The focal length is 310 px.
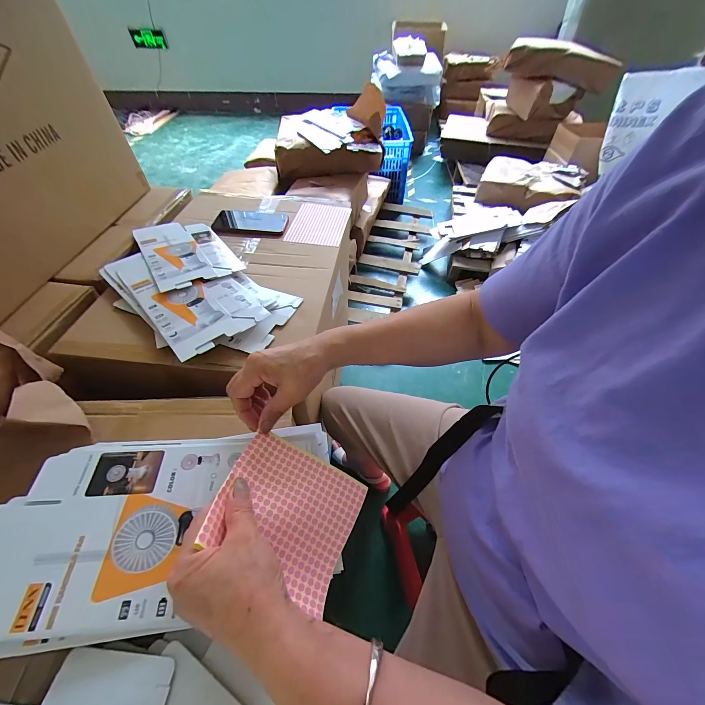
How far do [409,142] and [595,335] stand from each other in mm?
2114

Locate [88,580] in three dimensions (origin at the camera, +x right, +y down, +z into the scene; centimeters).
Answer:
(-22.2, 19.2, 25.8)

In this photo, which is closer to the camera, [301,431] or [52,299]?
[301,431]

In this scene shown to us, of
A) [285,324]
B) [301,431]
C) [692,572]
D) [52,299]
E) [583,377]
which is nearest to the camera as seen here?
[692,572]

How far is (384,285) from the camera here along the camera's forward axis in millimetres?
1465

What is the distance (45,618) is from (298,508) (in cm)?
20.8

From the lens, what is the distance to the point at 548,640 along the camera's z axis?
23.2cm

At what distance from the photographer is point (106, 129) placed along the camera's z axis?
0.71 meters

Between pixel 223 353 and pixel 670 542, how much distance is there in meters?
0.48

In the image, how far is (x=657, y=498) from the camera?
0.14 meters

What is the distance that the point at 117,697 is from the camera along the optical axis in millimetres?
228

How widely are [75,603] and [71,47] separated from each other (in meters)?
0.87

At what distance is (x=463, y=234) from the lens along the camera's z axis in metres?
1.60

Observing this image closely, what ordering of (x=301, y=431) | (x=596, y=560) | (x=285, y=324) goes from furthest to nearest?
1. (x=285, y=324)
2. (x=301, y=431)
3. (x=596, y=560)

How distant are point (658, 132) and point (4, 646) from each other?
56.4 centimetres

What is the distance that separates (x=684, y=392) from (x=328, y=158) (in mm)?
1581

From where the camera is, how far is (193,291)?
52.4 cm

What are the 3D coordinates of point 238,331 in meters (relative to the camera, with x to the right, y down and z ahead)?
(-0.174, -0.032, 0.468)

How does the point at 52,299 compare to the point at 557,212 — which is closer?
the point at 52,299

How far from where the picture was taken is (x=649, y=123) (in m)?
1.61

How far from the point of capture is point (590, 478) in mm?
171

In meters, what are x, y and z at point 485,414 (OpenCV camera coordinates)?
(0.153, 0.072, 0.351)

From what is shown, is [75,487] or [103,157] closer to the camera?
[75,487]
